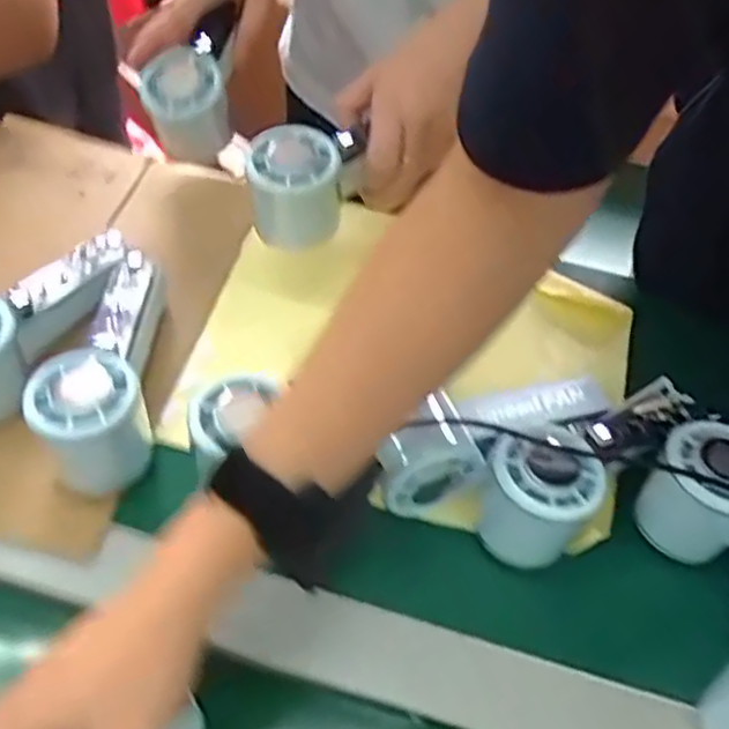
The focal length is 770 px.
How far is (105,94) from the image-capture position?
3.393 ft

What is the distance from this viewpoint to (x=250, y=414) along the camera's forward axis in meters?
0.398

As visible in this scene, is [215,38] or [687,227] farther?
[215,38]

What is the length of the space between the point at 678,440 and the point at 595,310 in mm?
141

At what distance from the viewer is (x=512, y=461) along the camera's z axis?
1.282 feet

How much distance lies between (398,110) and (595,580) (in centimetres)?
30.6

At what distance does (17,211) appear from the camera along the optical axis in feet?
1.929

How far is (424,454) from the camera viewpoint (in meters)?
0.401

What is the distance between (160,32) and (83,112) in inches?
21.02

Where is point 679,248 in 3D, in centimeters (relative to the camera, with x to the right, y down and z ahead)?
(21.6, -7.9, 52.8)

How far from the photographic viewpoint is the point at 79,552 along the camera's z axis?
0.421 m

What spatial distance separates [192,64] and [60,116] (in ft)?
1.626

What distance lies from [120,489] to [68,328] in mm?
121

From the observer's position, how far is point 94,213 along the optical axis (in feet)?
1.941

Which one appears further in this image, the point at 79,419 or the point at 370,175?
the point at 370,175

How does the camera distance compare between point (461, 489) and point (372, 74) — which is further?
point (372, 74)

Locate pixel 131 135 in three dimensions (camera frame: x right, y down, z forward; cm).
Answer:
(-33.4, -32.8, 110.5)

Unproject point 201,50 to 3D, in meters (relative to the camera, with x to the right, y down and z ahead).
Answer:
(-0.117, -0.225, 0.553)

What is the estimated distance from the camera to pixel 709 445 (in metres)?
0.404

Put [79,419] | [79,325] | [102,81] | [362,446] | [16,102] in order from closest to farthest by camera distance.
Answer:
[362,446]
[79,419]
[79,325]
[16,102]
[102,81]

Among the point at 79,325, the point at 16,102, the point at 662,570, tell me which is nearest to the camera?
the point at 662,570

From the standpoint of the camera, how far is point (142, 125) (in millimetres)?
1099

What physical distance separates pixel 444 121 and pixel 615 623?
0.318 metres
